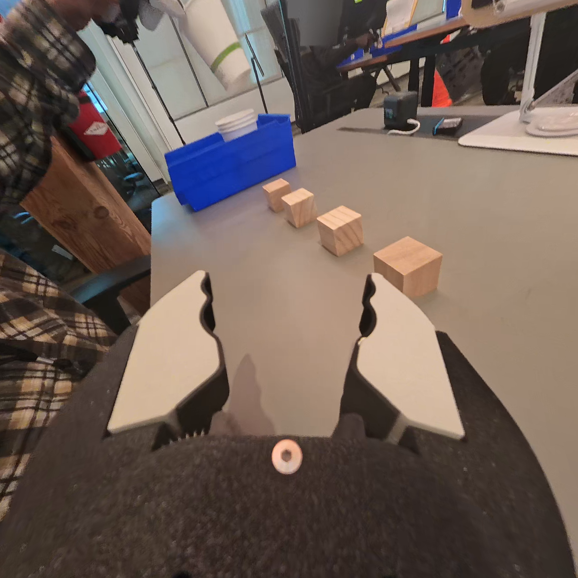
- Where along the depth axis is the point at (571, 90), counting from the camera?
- 1049 mm.
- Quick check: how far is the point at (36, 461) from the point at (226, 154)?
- 553 mm.
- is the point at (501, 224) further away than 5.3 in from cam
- Yes.
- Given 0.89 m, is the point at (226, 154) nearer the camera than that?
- Yes.
